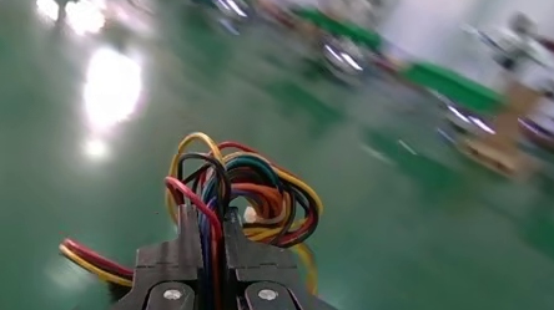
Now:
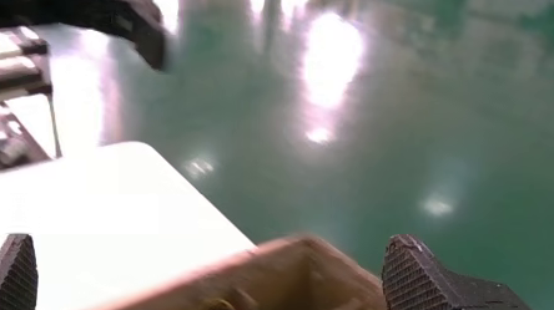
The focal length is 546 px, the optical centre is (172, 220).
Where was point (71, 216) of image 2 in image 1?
out of view
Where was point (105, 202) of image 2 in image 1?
out of view
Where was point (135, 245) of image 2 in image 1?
out of view
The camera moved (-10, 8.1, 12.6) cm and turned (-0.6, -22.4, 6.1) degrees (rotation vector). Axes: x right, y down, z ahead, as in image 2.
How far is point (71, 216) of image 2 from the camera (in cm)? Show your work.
Same point in image 1: out of view, so can't triangulate
Depth ~ 107.9 cm
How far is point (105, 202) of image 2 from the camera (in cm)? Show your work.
Same point in image 1: out of view, so can't triangulate
Depth ~ 111.7 cm
